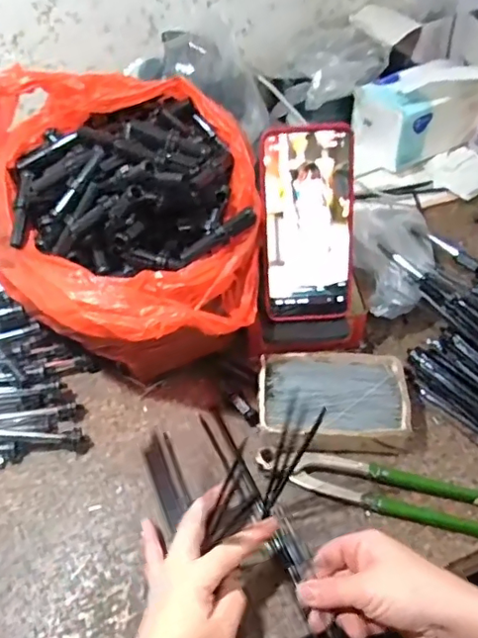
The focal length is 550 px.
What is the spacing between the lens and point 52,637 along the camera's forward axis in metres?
0.397

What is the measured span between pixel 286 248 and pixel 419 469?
0.227 meters

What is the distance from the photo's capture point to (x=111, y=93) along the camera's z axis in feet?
1.776

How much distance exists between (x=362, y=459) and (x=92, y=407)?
261mm

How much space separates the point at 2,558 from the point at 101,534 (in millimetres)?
82

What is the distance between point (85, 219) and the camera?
1.599 ft

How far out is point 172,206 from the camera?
19.86 inches

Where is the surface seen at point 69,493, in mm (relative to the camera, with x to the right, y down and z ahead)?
(-150, 154, 476)

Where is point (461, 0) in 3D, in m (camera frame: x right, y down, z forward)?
(0.295, -0.419, 0.778)

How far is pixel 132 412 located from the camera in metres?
0.528

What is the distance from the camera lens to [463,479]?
470 millimetres

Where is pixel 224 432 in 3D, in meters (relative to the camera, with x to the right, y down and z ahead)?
(-0.014, 0.107, 0.508)

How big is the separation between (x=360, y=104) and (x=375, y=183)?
0.336ft

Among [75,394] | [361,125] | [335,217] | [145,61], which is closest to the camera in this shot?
[335,217]

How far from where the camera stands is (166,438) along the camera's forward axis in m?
0.507

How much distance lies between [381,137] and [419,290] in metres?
0.263

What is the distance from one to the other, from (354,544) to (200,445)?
170mm

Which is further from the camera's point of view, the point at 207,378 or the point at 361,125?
the point at 361,125

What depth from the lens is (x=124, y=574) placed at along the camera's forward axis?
427 millimetres

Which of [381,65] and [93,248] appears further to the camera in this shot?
[381,65]

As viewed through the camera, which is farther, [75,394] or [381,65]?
[381,65]

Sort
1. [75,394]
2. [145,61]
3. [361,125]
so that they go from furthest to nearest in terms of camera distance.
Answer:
1. [361,125]
2. [145,61]
3. [75,394]

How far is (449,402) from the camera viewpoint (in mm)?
517
